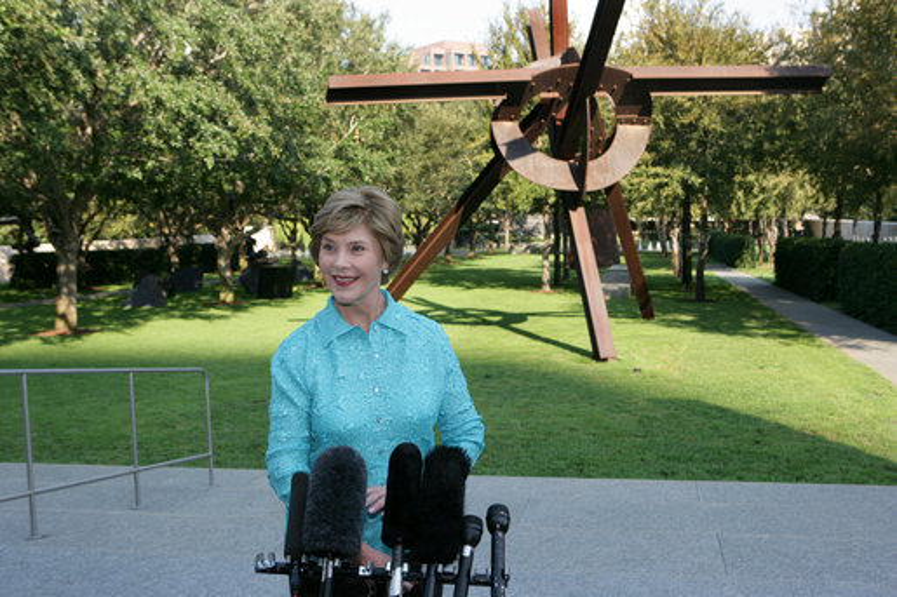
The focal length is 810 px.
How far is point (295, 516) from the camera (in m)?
1.885
